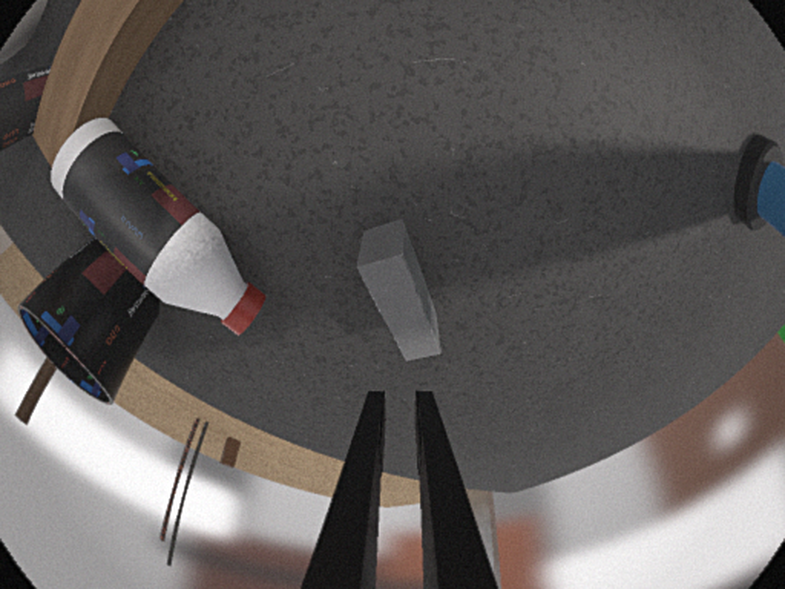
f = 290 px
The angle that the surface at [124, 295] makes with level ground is 86°.
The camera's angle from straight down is 40°.
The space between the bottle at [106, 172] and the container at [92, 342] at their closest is 0.045 metres.
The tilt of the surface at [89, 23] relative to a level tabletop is 0°.
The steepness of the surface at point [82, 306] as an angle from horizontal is 87°.
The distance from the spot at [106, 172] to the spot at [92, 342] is 0.111 metres.
